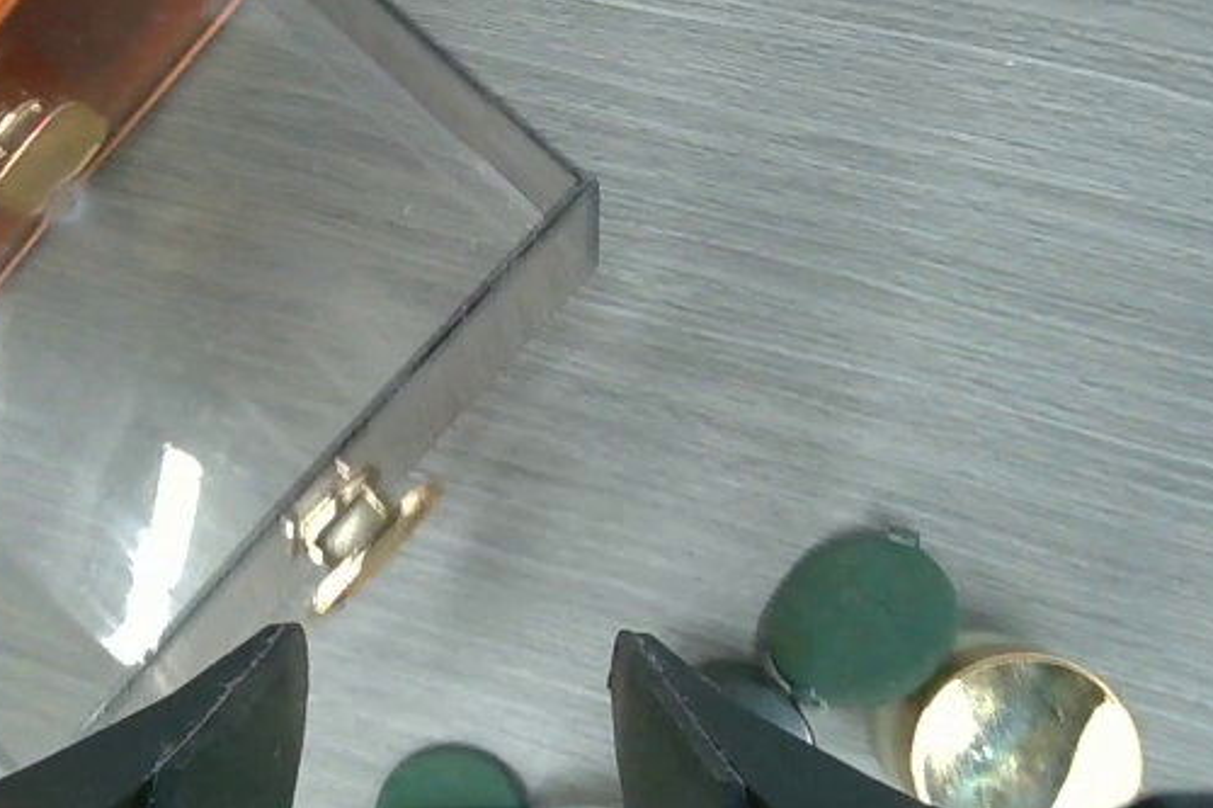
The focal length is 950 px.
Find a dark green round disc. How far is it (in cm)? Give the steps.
Pixel: (864, 612)
Edges: (765, 618), (957, 618)
Size in the image = 957 − 765 = 192 px
True size ≈ 5.3 cm
Depth = focal length × true size ÷ size in the image = 950 × 5.3 ÷ 192 = 26.2 cm
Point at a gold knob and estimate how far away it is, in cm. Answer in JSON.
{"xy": [40, 144], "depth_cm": 27.1}
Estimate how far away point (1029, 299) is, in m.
0.275
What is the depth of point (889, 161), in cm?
28.0
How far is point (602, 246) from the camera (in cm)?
29.5
